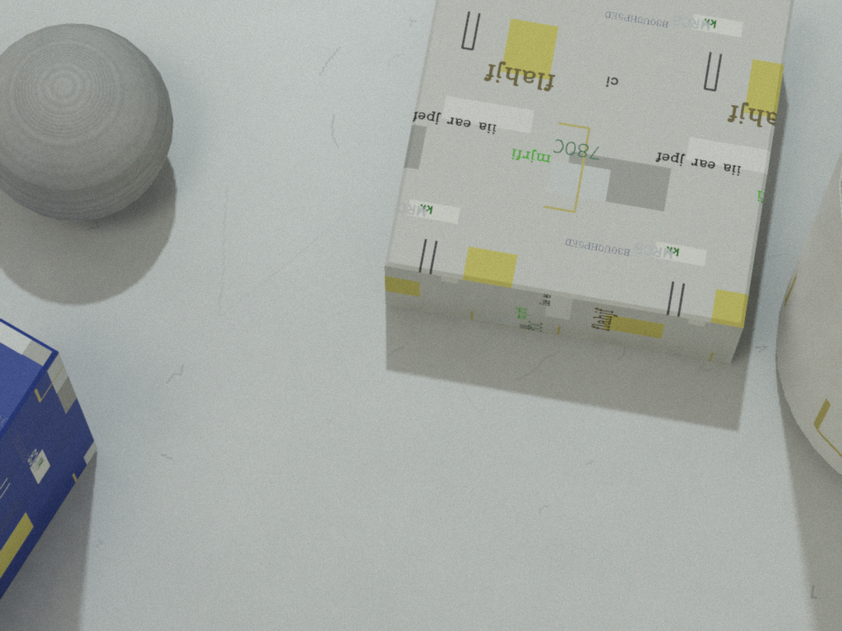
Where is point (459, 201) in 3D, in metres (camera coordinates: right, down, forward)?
(0.008, -0.024, 0.630)

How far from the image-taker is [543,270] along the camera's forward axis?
2.053ft

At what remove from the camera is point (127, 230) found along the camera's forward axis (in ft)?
2.162

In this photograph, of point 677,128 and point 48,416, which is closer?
point 48,416

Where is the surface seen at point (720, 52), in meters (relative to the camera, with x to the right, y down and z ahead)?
(0.065, -0.057, 0.641)

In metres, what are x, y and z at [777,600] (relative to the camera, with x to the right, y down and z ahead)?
(0.076, 0.061, 0.635)

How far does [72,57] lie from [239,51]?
0.184 feet

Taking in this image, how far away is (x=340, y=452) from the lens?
0.644 metres

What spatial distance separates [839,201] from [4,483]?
0.173 meters

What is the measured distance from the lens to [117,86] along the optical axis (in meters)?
0.626

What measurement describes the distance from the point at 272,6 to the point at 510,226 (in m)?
0.087

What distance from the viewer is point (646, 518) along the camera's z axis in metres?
0.640

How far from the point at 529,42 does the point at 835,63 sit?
7.6cm

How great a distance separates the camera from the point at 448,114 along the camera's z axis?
2.087ft

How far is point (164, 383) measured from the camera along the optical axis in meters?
0.648

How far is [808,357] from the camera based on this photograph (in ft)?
1.998

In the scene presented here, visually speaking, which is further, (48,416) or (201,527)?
(201,527)

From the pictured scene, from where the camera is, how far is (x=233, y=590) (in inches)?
25.00

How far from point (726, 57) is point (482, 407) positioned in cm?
9.3

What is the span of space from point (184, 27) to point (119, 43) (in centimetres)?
4.1
